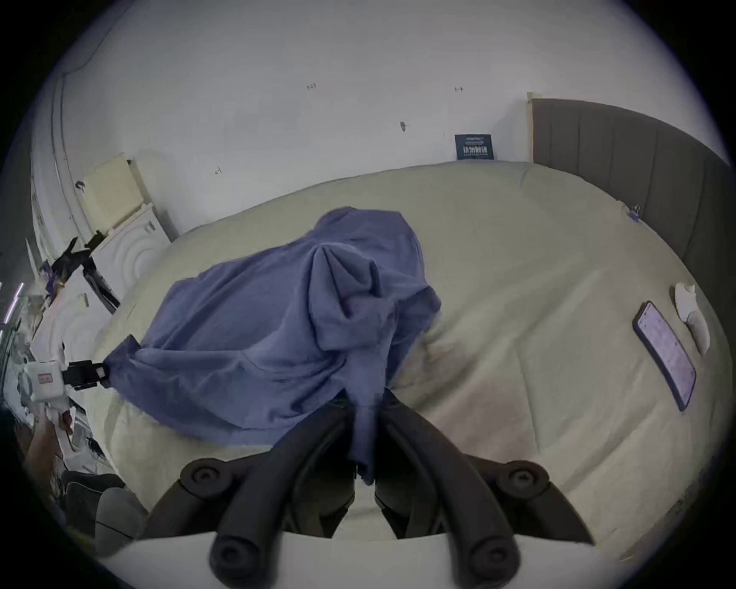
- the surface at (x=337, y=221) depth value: 392 mm
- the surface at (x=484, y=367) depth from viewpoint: 175 mm
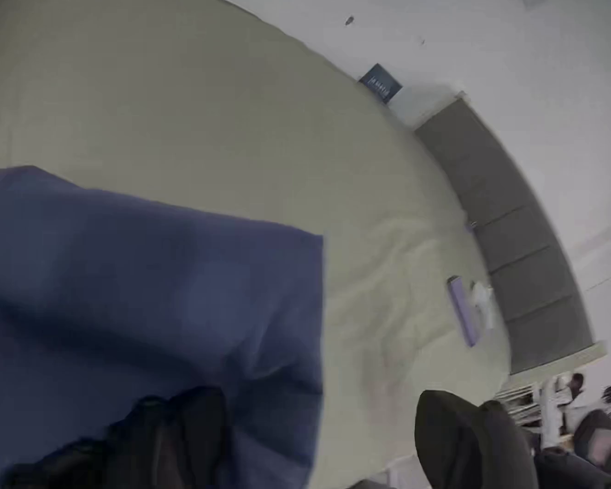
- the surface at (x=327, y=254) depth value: 285 mm
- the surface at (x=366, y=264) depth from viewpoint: 327 mm
